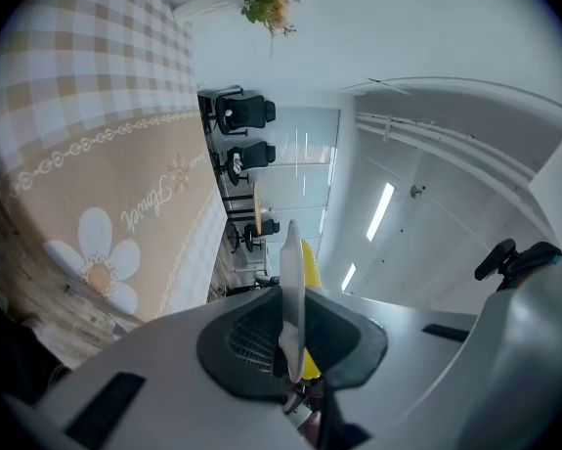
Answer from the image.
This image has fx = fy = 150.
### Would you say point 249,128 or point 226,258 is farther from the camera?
Point 226,258

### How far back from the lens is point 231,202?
Around 2.96 m

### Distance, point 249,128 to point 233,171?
Around 0.84 m

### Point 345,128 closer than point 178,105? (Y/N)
N

